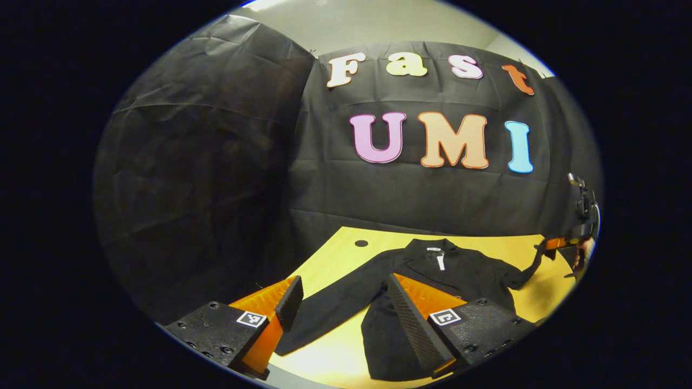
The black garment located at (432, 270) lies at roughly 40 centimeters from the camera.
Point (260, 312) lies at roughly 7 centimeters from the camera.
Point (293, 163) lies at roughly 95 centimeters from the camera.
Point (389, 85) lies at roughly 71 centimeters from the camera.
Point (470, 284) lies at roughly 30 centimeters from the camera.
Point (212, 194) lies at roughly 45 centimeters from the camera.
